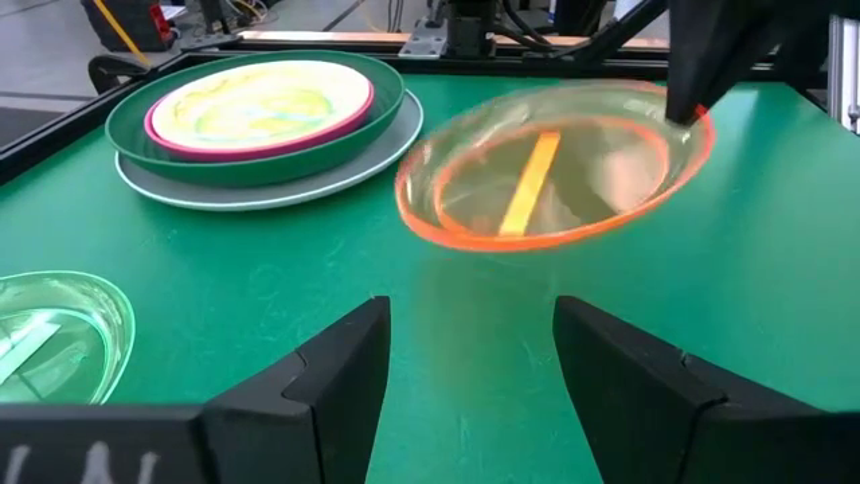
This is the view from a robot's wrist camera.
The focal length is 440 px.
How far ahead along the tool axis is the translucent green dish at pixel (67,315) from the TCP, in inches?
4.6 in.

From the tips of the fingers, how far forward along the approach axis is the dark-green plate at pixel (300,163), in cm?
21.5 cm.

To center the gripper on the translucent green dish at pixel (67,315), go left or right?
Left.

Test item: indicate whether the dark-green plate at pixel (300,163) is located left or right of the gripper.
Left.

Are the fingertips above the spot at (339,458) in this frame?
Yes.

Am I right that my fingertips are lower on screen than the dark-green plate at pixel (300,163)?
Yes.

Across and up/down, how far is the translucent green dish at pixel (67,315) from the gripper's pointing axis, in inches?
Left 8.5 in, down 2.5 in.

